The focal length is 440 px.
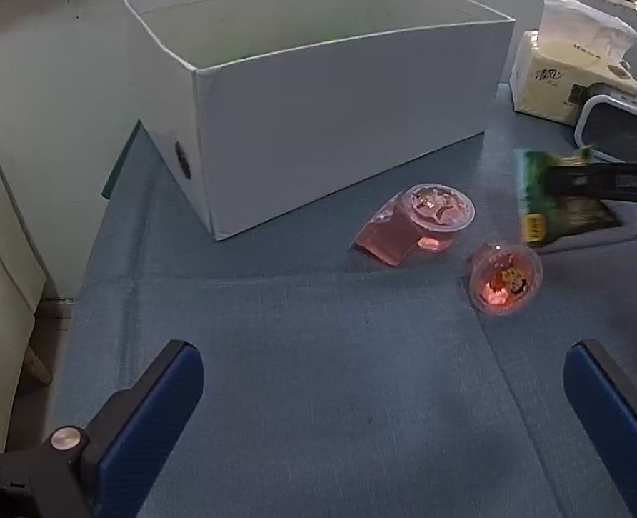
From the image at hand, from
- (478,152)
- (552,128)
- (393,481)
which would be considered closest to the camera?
(393,481)

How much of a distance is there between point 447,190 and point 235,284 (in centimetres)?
15.3

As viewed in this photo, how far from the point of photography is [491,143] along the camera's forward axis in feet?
1.27

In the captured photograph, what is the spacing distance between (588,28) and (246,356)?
0.46 m

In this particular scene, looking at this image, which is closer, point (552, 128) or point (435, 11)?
point (435, 11)

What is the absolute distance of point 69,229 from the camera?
0.74 metres

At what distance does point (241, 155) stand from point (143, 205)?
0.11m

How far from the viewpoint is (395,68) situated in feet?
0.91

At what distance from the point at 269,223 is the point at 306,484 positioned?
0.18 meters

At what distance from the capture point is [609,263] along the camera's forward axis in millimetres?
283

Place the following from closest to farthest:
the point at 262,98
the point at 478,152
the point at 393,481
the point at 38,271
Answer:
1. the point at 393,481
2. the point at 262,98
3. the point at 478,152
4. the point at 38,271

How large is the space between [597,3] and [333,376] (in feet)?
2.19

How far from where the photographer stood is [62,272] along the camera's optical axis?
82.8 centimetres

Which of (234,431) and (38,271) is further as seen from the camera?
(38,271)

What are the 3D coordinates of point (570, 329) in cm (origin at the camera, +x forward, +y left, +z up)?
(24.4, -15.8, -4.9)

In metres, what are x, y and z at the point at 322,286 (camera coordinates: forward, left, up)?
(0.270, -0.002, -0.017)

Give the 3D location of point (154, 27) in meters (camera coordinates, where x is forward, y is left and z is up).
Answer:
(0.343, 0.158, 0.204)

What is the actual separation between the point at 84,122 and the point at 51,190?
0.17 meters

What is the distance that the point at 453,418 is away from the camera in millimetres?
211

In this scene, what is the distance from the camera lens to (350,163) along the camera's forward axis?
31.5 centimetres

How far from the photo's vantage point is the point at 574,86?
388 millimetres

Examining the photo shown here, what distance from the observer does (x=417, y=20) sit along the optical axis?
40.8 centimetres
